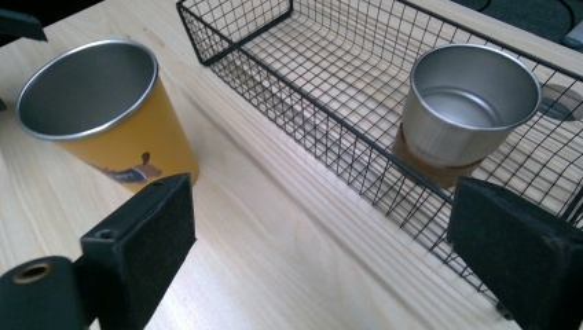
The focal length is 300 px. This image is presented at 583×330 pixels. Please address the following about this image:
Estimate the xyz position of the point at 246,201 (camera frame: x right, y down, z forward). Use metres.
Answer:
(-0.037, 0.030, 0.255)

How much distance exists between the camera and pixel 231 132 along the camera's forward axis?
295 millimetres

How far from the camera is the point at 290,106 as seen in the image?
0.305 meters

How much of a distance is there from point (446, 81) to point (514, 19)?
1524 mm

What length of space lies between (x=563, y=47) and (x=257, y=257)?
388 mm

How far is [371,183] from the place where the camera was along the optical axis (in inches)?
9.98

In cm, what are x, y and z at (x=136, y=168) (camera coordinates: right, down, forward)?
(-10.5, 0.2, 20.4)

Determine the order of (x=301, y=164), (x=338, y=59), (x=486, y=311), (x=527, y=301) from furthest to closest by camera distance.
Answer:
1. (x=338, y=59)
2. (x=301, y=164)
3. (x=486, y=311)
4. (x=527, y=301)

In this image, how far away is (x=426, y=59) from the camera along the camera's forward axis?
0.210m

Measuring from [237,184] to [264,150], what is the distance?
0.042 metres

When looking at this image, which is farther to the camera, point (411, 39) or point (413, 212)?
point (411, 39)

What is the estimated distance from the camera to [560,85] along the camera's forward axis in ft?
0.960

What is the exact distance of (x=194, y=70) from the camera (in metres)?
0.349

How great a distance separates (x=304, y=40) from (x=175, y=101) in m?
0.168

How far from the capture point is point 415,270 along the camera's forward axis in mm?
215

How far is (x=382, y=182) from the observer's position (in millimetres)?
253

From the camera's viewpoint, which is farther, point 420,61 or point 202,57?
point 202,57

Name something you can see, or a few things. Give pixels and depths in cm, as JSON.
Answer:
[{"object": "yellow cup", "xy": [106, 113], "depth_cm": 23.4}, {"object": "silver cup", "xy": [464, 113], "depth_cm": 23.5}, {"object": "basket", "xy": [303, 110], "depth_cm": 30.2}]
